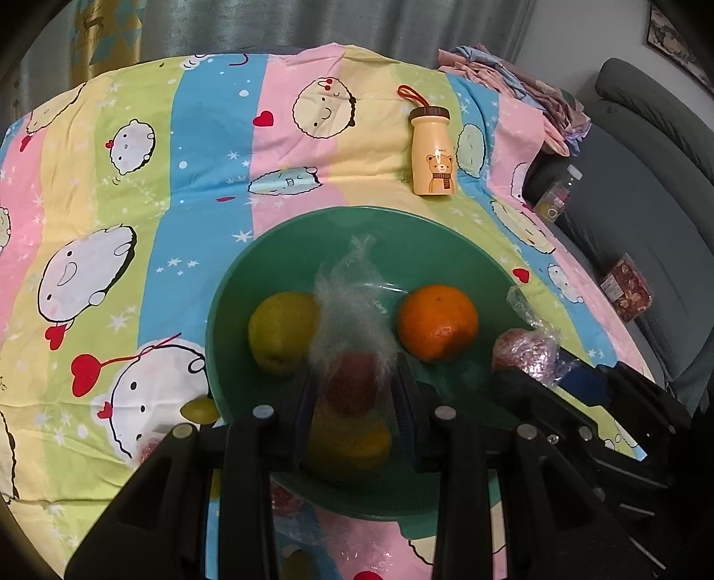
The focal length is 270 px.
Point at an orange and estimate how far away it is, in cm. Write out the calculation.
Pixel: (437, 321)
Edge pixels: (438, 284), (438, 361)
Size in pixels = 361 − 284 = 77 px
Real size ≈ 5.8 cm
Depth = focal length × real size ÷ size in pixels = 270 × 5.8 ÷ 77 = 20.3 cm
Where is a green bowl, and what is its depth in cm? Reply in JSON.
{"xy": [415, 252], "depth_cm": 22.5}
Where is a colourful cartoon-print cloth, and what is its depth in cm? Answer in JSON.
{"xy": [137, 182], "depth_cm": 26.1}
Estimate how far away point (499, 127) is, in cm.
43.1
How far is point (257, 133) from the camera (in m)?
0.298
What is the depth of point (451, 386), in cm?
19.8
